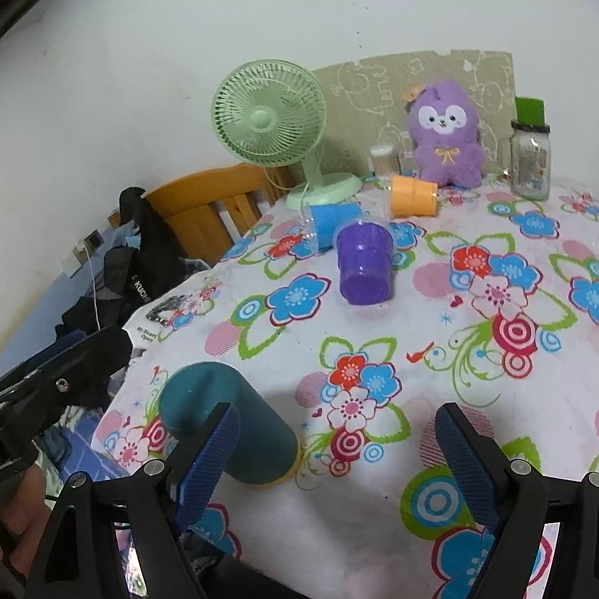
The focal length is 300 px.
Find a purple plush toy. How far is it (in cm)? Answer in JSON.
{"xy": [449, 154], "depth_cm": 44.5}
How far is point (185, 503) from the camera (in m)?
0.063
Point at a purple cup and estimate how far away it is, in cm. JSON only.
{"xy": [363, 243], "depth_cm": 30.6}
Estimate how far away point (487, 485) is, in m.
0.066
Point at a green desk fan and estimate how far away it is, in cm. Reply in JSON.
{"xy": [267, 111], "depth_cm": 38.5}
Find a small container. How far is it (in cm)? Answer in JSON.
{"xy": [321, 219], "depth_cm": 39.0}
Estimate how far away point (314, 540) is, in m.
0.176
